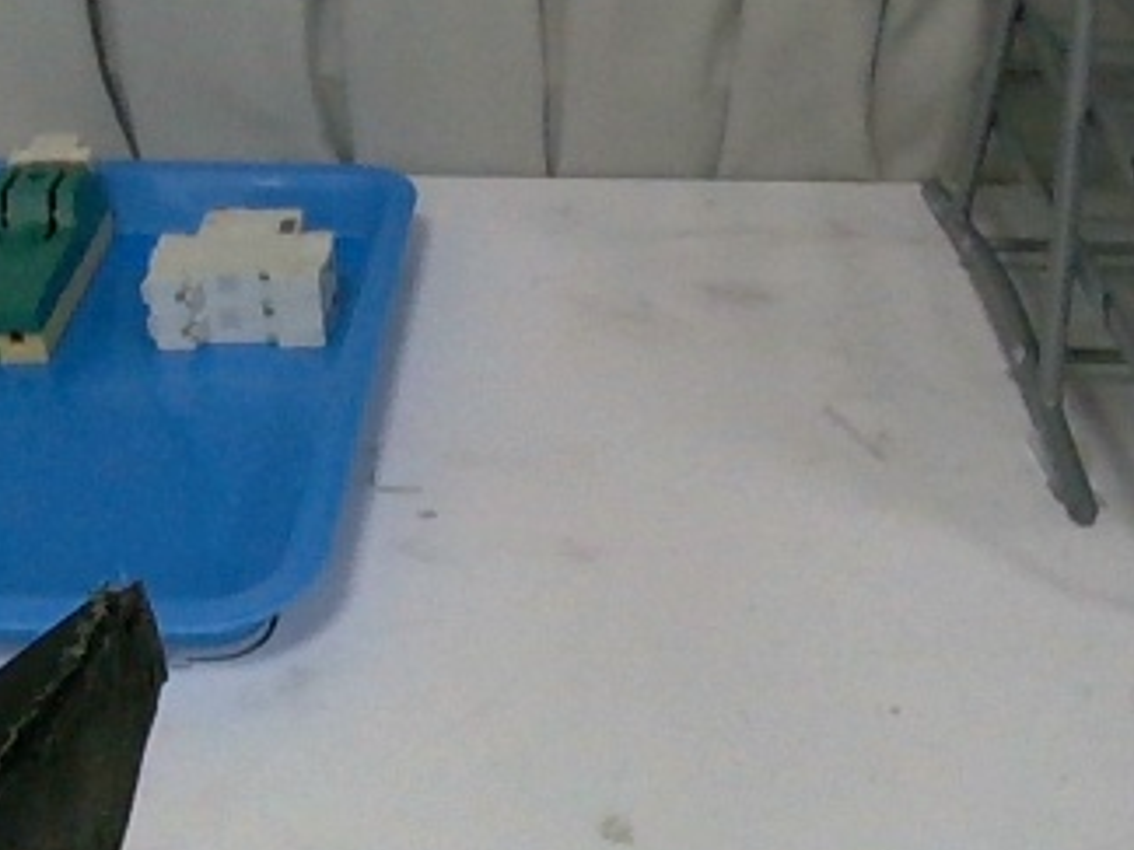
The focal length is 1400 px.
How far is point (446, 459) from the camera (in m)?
0.548
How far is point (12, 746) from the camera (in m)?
0.080
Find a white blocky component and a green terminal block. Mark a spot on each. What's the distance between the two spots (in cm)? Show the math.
White blocky component: at (246, 274), depth ≈ 59.3 cm
Green terminal block: at (12, 292), depth ≈ 59.6 cm
Difference in the image plane ≈ 10.2 cm
Depth difference = 59.6 - 59.3 = 0.3 cm
Straight-line distance = √(difference in the image plane² + depth difference²) = √(10.2² + 0.3²) = 10.2 cm
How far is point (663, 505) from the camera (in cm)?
52.4
